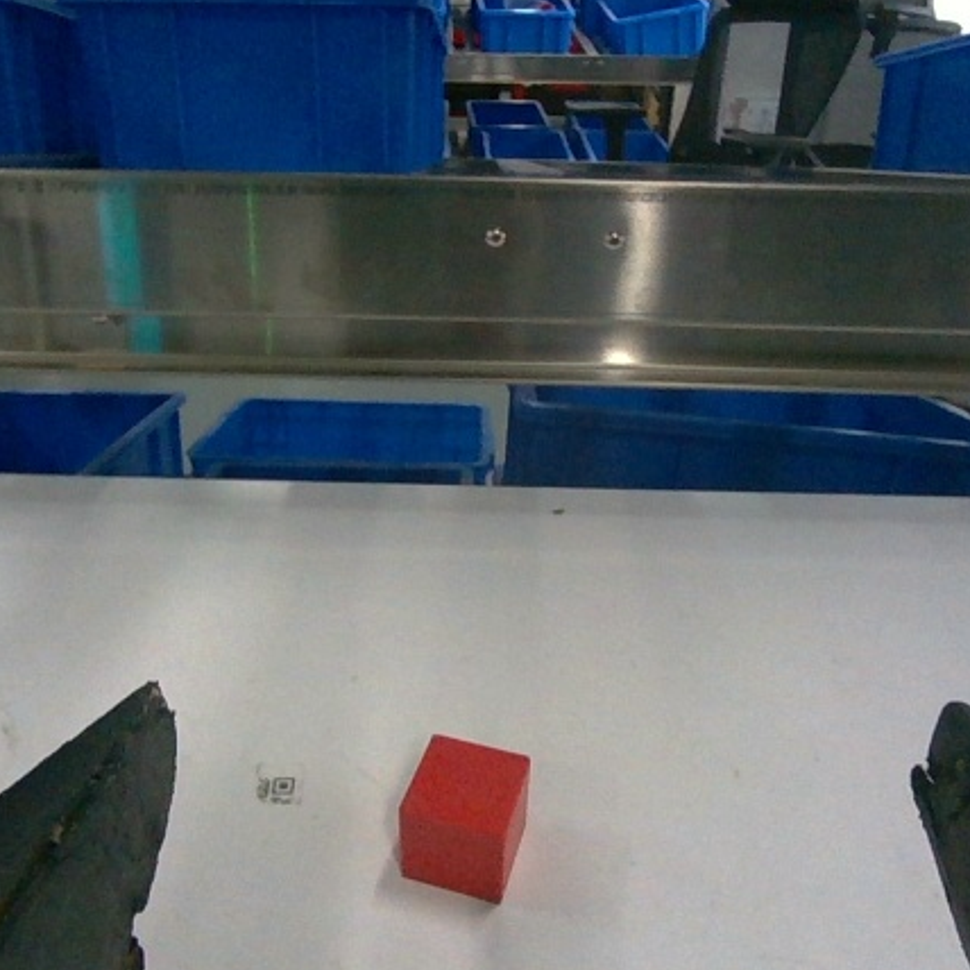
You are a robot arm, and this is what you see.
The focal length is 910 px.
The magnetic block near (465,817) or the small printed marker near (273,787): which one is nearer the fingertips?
the magnetic block
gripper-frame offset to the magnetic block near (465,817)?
left 1.1 cm, down 15.6 cm and forward 12.4 cm
